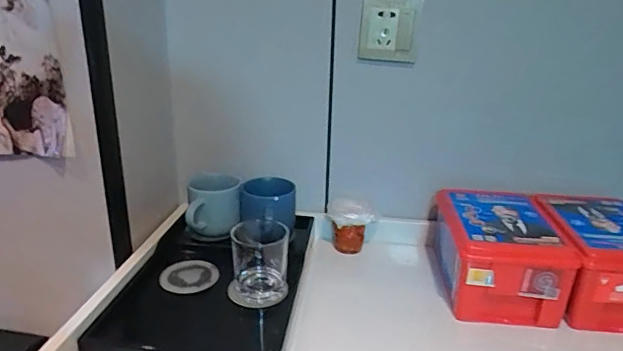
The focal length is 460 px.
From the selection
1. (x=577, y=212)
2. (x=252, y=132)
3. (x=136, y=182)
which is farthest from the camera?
(x=252, y=132)

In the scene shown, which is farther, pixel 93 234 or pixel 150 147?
pixel 150 147

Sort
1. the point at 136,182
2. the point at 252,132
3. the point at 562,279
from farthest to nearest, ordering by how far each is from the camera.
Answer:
the point at 252,132 → the point at 136,182 → the point at 562,279

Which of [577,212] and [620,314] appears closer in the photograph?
[620,314]

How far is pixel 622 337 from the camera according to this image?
1.911ft

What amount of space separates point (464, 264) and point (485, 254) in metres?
0.028

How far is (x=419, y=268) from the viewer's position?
741 mm

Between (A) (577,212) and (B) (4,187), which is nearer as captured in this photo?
(B) (4,187)

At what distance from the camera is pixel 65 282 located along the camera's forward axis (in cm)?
68.0

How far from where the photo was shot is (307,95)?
82.1 centimetres

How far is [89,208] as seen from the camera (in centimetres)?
62.8

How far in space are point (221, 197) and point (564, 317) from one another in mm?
484

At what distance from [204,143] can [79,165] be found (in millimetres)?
396

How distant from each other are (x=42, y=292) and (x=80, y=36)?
1.259ft

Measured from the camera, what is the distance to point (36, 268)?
0.681 meters

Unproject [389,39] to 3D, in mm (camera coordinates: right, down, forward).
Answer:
(135, -236, 805)

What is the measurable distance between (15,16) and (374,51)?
0.514 meters

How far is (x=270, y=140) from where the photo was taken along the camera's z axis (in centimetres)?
91.8

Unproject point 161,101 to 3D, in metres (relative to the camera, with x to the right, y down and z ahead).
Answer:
(-0.249, -0.123, 0.773)

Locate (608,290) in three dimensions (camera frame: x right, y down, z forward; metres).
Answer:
(0.365, 0.141, 0.572)

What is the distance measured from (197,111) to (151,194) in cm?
26.0

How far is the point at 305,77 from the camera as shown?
2.691 feet

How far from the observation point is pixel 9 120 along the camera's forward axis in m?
0.604
